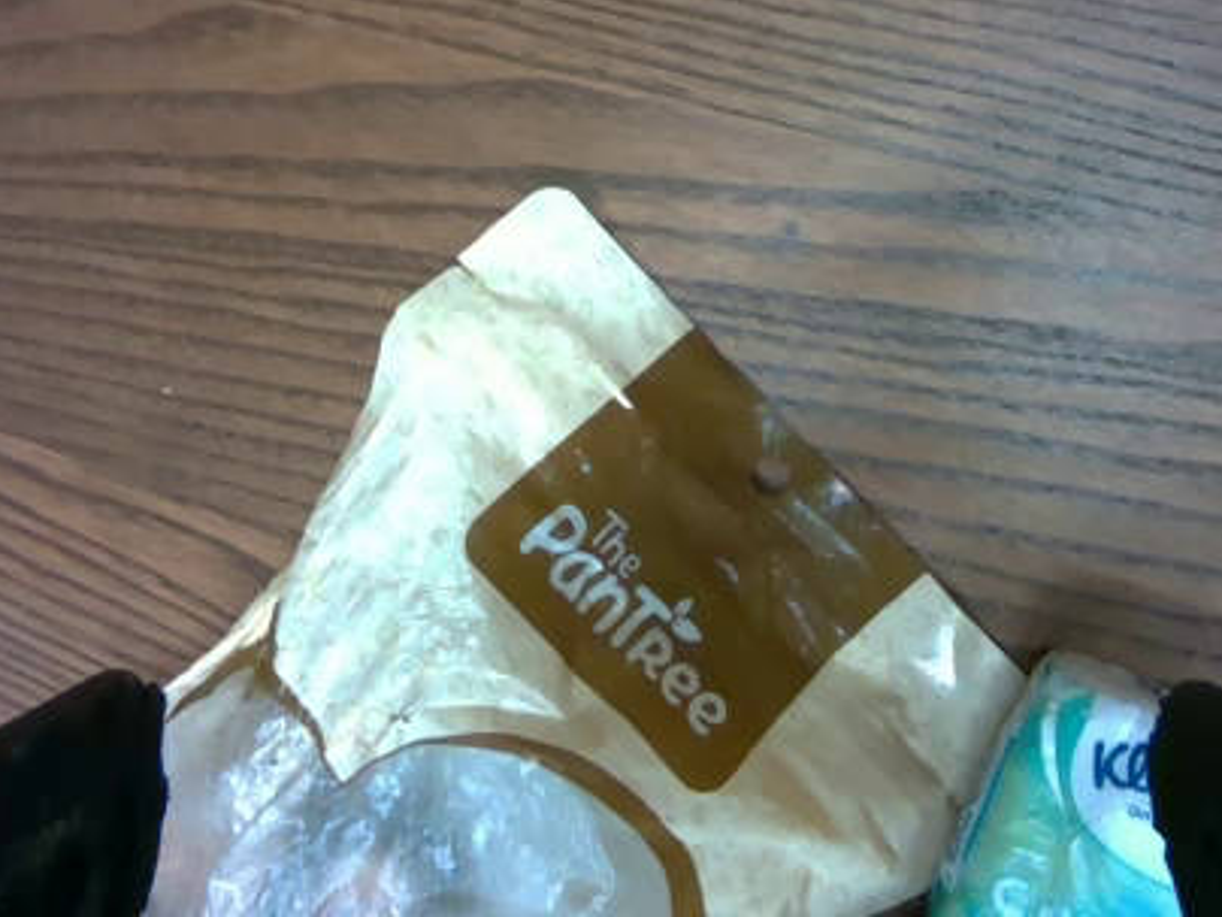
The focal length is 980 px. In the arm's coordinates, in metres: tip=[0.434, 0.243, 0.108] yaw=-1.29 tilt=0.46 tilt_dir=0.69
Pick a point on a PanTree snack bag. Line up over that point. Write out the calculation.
PanTree snack bag: pixel (606, 685)
Spot straight below the gripper: (784, 533)
Offset right in the image ≈ -0.031 m
Offset up in the image ≈ -0.027 m
Image right, in the arm's axes = (cos(yaw), sin(yaw)) = (cos(-1.29), sin(-1.29)) = (0.277, -0.961)
Image up, in the arm's axes = (-sin(yaw), cos(yaw)) = (0.961, 0.277)
Move = offset right · image right + offset up · image up = -0.031 · (0.277, -0.961) + (-0.027) · (0.961, 0.277) = (-0.035, 0.022) m
New position = tip + move = (0.434, 0.243) + (-0.035, 0.022) = (0.399, 0.265) m
Length of the move = √((-0.035)² + 0.022²) = 0.041 m
Already lined up (within 0.02 m)? 0.041 ≥ 0.02, so no
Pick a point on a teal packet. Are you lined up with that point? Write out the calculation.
Teal packet: pixel (1057, 854)
Spot straight below the gripper: (784, 533)
Offset right in the image ≈ 0.051 m
Offset up in the image ≈ -0.052 m
Image right, in the arm's axes = (cos(yaw), sin(yaw)) = (cos(-1.29), sin(-1.29)) = (0.277, -0.961)
Image up, in the arm's axes = (-sin(yaw), cos(yaw)) = (0.961, 0.277)
Move = offset right · image right + offset up · image up = 0.051 · (0.277, -0.961) + (-0.052) · (0.961, 0.277) = (-0.036, -0.063) m
New position = tip + move = (0.434, 0.243) + (-0.036, -0.063) = (0.398, 0.180) m
Length of the move = √((-0.036)² + (-0.063)²) = 0.073 m
Lined up (within 0.02 m)? 0.073 ≥ 0.02, so no
